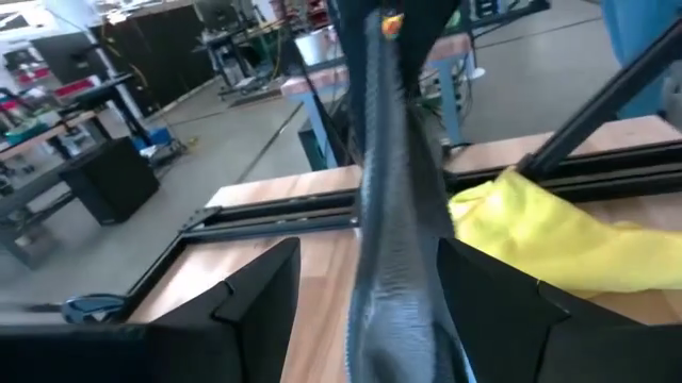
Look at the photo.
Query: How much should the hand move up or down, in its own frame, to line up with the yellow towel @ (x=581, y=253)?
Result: 94 millimeters down.
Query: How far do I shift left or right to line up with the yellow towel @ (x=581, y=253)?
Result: 195 millimeters to the right.
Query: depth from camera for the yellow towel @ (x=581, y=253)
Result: Approximately 296 millimeters.
